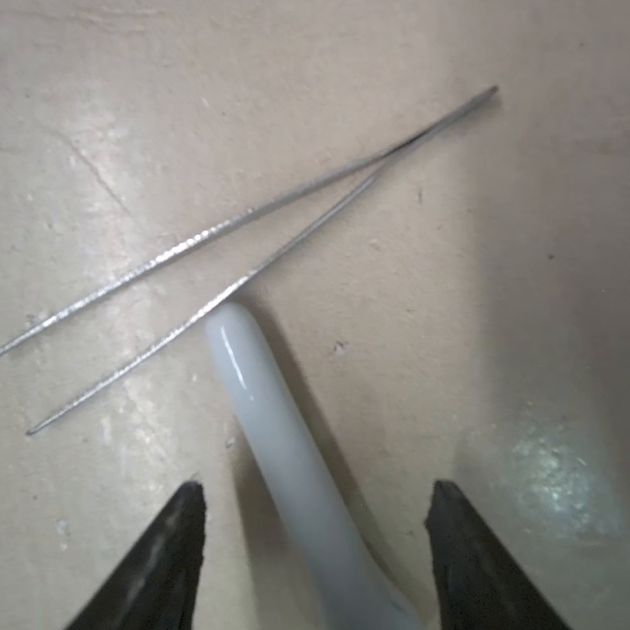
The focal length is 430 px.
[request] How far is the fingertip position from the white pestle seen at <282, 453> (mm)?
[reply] 18 mm
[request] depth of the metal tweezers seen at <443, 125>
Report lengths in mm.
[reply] 109 mm
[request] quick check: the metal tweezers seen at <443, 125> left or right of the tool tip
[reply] Right
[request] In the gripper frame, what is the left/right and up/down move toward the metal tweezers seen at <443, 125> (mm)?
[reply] Right by 33 mm and up by 68 mm
